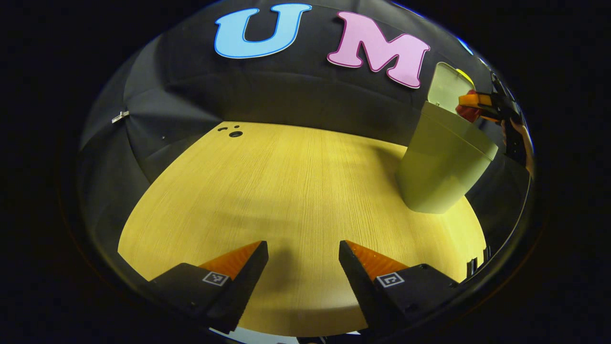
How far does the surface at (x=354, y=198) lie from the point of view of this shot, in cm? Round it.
Roughly 35 centimetres.
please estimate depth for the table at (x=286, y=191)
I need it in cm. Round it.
35 centimetres or so.
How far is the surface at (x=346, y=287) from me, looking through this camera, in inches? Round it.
I'd say 7 inches.
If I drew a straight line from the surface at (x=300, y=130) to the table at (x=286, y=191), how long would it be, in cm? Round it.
38 centimetres or so.
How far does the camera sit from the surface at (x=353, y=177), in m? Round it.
It's roughly 0.42 metres from the lens.
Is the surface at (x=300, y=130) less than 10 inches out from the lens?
No
